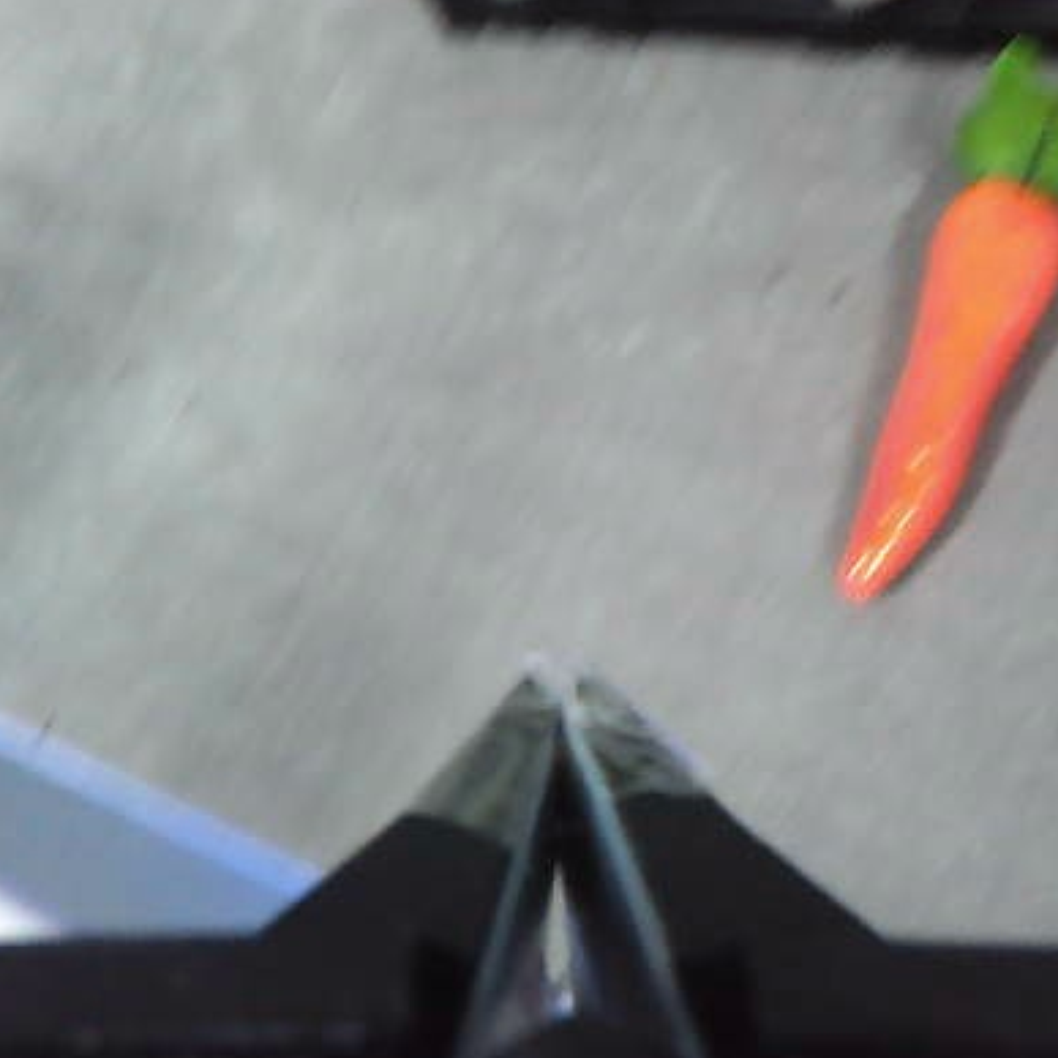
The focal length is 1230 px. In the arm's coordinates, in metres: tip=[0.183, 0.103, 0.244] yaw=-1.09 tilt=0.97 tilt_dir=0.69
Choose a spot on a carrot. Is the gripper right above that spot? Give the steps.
Carrot: pixel (1034, 145)
Spot straight below the gripper: (804, 1025)
Error right in the picture ≈ 0.101 m
Error up in the picture ≈ 0.239 m
Picture right, in the arm's axes = (cos(yaw), sin(yaw)) = (cos(-1.09), sin(-1.09)) = (0.462, -0.887)
Picture up, in the arm's axes = (-sin(yaw), cos(yaw)) = (0.887, 0.462)
Move = error right · picture right + error up · picture up = 0.101 · (0.462, -0.887) + 0.239 · (0.887, 0.462) = (0.259, 0.021) m
Target = tip + move = (0.183, 0.103) + (0.259, 0.021) = (0.442, 0.124) m
Length of the move = √(0.259² + 0.021²) = 0.260 m
Lined up (within 0.02 m)? 0.260 ≥ 0.02, so no
